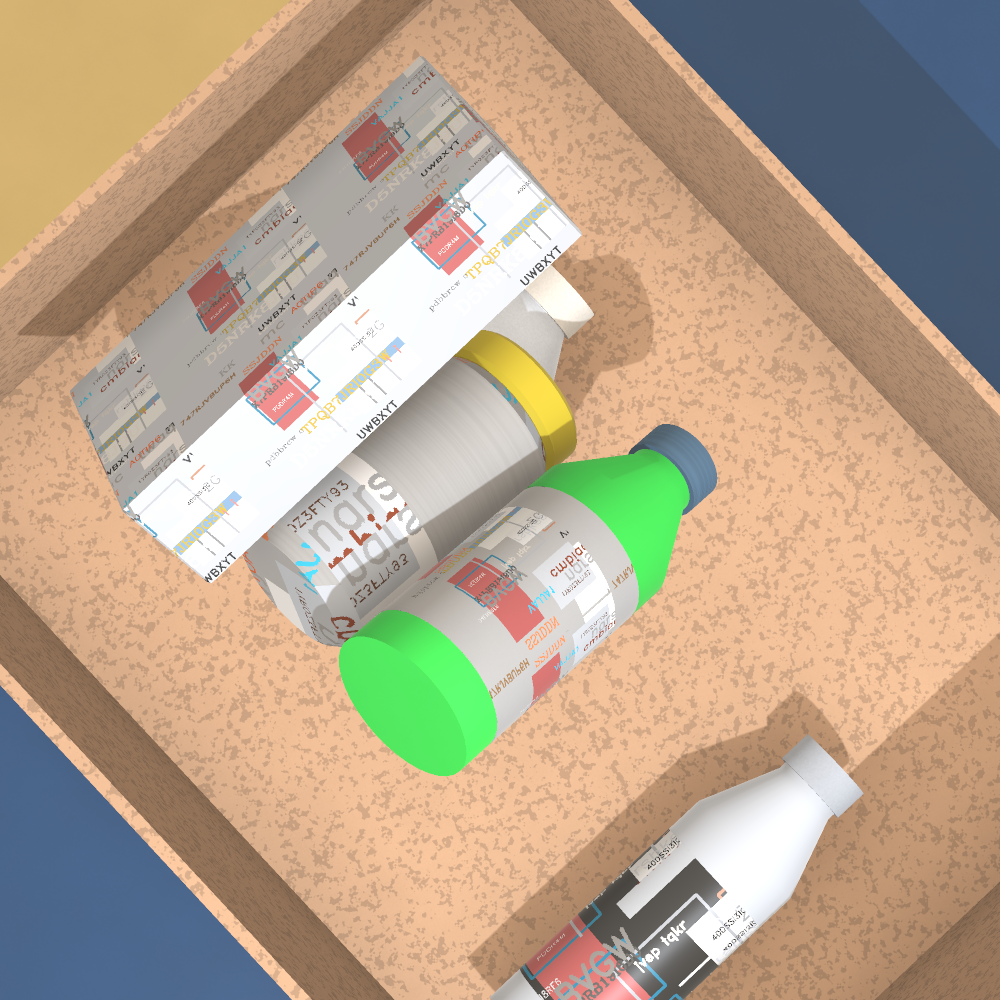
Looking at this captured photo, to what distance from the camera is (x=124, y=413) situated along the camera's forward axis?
3.307ft

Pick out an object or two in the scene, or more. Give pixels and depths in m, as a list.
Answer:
- jar (414,489): 1.002 m
- box (317,320): 0.962 m

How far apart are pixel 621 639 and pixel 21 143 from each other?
847 mm

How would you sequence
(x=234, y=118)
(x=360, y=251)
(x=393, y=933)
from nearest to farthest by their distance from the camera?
(x=360, y=251)
(x=234, y=118)
(x=393, y=933)

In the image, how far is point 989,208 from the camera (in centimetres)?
114.2

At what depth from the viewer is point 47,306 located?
105.4cm

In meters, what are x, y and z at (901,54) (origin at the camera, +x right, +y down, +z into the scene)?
(0.153, -0.170, 1.144)

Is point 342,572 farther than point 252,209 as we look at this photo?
No

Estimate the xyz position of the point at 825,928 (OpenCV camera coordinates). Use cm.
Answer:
(12.3, 16.2, 113.0)

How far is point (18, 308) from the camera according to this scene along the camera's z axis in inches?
40.09

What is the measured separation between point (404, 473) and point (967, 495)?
24.8 centimetres

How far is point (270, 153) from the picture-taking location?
3.739ft

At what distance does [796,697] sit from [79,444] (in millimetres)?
288

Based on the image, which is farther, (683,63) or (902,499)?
(902,499)

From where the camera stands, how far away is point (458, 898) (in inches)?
44.50

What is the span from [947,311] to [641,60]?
196 millimetres

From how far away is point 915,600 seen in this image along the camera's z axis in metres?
1.134

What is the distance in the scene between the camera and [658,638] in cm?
113.4
